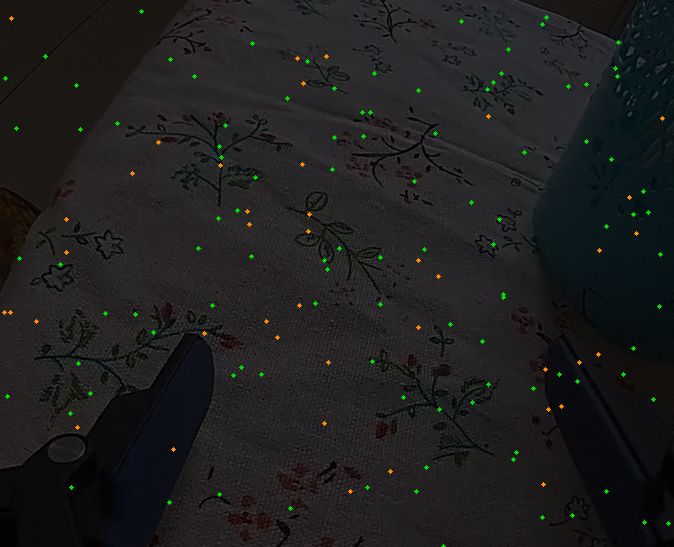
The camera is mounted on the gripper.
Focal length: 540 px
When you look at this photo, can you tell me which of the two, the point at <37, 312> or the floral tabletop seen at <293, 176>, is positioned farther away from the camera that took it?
floral tabletop seen at <293, 176>

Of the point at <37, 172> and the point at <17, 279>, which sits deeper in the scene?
point at <37, 172>

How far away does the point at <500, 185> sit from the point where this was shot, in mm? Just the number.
212

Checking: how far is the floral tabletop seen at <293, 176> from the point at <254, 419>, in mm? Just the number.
87

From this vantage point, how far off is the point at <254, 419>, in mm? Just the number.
131

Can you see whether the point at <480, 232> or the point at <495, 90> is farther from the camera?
point at <495, 90>

